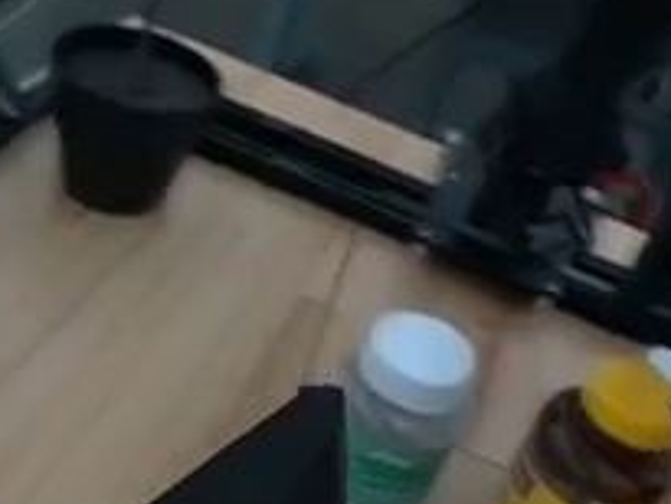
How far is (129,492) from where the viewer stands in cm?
56.9

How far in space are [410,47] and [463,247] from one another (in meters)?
2.41

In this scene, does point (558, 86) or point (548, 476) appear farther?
point (558, 86)

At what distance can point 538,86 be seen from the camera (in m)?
0.75

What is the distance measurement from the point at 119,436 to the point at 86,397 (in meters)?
0.03

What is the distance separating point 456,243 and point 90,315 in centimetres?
29.8

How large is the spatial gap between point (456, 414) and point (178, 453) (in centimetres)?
19.4

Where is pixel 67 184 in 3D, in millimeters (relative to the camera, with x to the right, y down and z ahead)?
(-187, -47, 770)

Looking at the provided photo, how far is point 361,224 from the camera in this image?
846 millimetres

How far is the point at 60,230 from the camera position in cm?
73.2

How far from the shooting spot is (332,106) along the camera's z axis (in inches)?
38.93

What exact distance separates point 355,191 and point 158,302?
0.23m

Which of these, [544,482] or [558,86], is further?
[558,86]

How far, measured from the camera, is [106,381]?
24.79 inches

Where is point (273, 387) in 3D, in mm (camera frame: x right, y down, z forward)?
(-37, 84, 666)

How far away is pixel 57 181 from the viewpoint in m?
0.78

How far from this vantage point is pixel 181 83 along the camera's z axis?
756 millimetres

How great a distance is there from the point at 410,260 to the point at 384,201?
66mm

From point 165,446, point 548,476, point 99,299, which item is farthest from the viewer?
point 99,299

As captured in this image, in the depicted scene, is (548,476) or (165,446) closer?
(548,476)

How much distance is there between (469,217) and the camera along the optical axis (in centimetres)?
83.5

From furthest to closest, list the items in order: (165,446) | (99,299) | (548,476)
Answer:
1. (99,299)
2. (165,446)
3. (548,476)

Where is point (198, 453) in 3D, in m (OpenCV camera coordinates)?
(-0.076, 0.113, 0.603)
